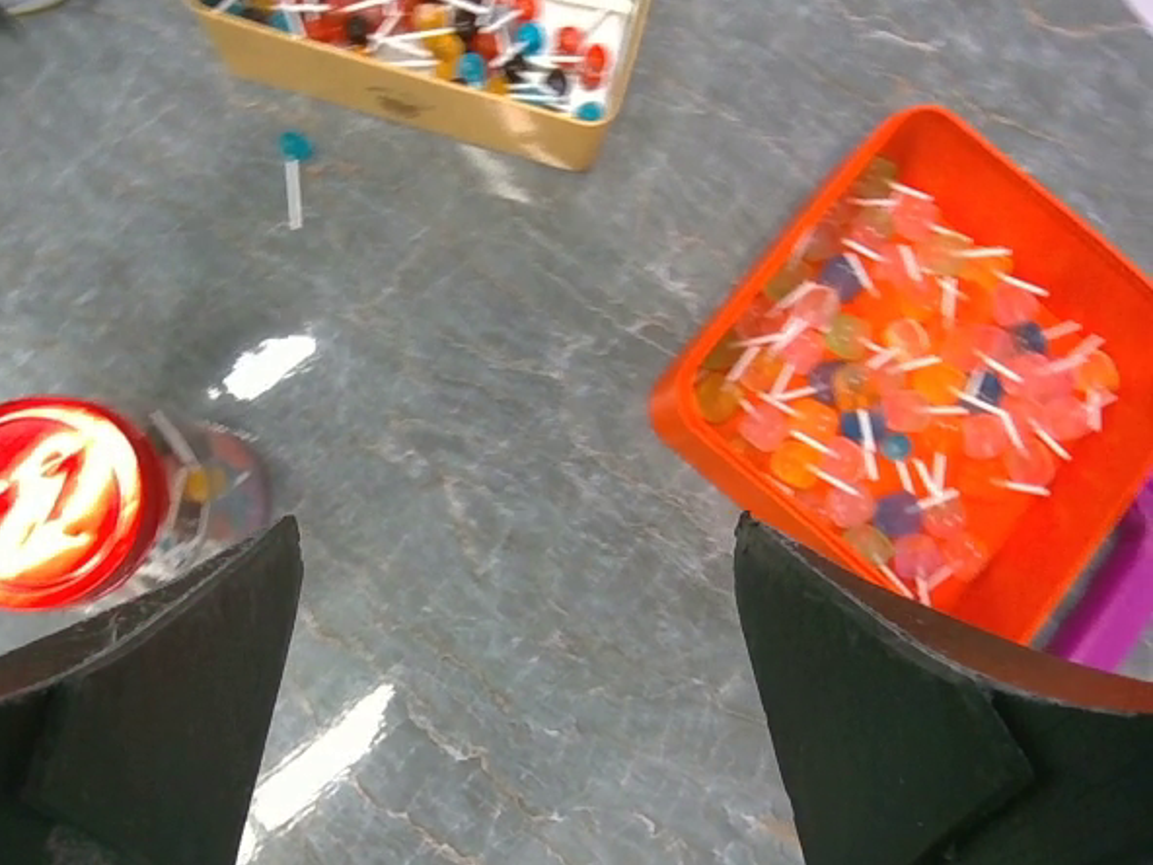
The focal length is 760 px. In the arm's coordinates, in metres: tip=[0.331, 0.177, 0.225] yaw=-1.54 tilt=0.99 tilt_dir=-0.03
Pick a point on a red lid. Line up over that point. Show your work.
Red lid: pixel (43, 509)
Spot straight below the gripper: (480, 533)
Offset right in the image: about -0.131 m
Offset up in the image: about 0.008 m
Image right, in the arm's axes = (cos(yaw), sin(yaw)) = (cos(-1.54), sin(-1.54)) = (0.031, -1.000)
Image up, in the arm's axes = (-sin(yaw), cos(yaw)) = (1.000, 0.031)
Move = offset right * image right + offset up * image up = -0.131 * (0.031, -1.000) + 0.008 * (1.000, 0.031) = (0.004, 0.131) m
Target = tip + move = (0.331, 0.177) + (0.004, 0.131) = (0.335, 0.308) m
Length of the move = sqrt(0.004^2 + 0.131^2) = 0.131 m
Lined up already (within 0.02 m)? 0.131 >= 0.02, so no
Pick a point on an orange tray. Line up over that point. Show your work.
Orange tray: pixel (990, 199)
Spot straight below the gripper: (480, 533)
Offset right in the image: about 0.239 m
Offset up in the image: about 0.154 m
Image right, in the arm's axes = (cos(yaw), sin(yaw)) = (cos(-1.54), sin(-1.54)) = (0.031, -1.000)
Image up, in the arm's axes = (-sin(yaw), cos(yaw)) = (1.000, 0.031)
Move = offset right * image right + offset up * image up = 0.239 * (0.031, -1.000) + 0.154 * (1.000, 0.031) = (0.161, -0.234) m
Target = tip + move = (0.331, 0.177) + (0.161, -0.234) = (0.492, -0.057) m
Length of the move = sqrt(0.161^2 + (-0.234)^2) = 0.284 m
Lined up already (within 0.02 m)? 0.284 >= 0.02, so no
